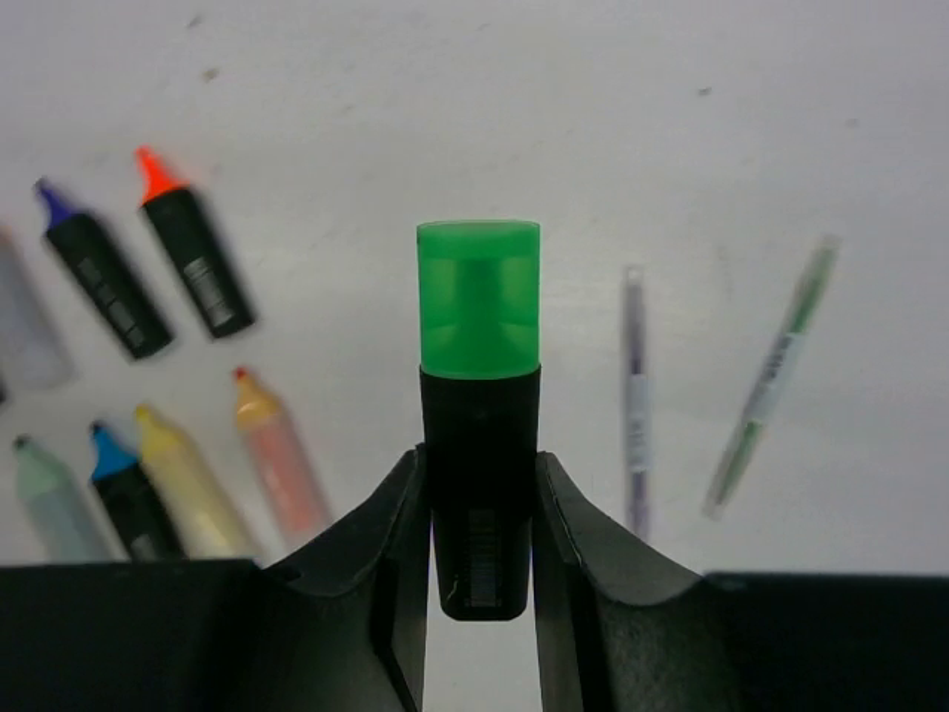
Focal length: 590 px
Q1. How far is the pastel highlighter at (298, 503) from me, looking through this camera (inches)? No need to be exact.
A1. Looks like 11 inches.

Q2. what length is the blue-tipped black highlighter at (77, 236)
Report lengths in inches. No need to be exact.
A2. That's around 4 inches.

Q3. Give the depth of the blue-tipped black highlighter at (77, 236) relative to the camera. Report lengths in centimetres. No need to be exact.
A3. Approximately 28 centimetres.

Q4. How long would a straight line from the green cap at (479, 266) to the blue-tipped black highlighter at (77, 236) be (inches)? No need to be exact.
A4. The distance is about 10 inches.

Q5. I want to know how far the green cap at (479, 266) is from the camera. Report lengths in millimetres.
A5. Approximately 116 millimetres.

